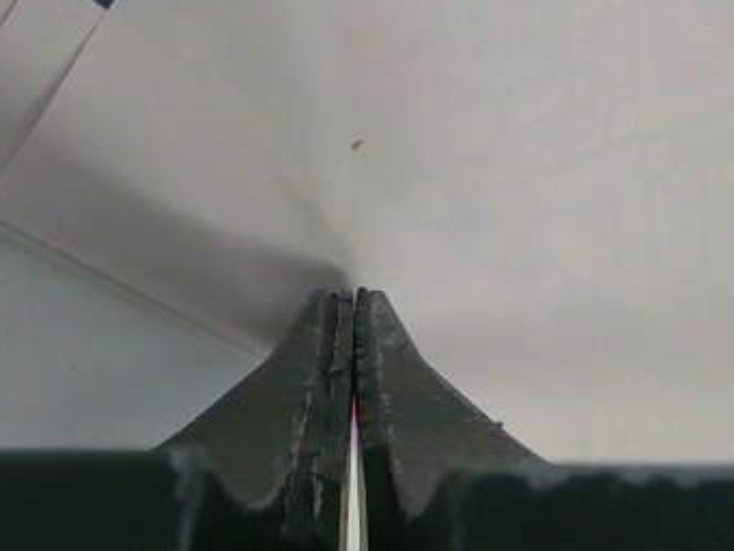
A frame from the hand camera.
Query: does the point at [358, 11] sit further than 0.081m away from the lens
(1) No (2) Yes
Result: 2
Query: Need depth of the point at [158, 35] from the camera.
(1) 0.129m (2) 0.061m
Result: 1
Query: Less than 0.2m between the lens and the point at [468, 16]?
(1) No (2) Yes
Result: 2
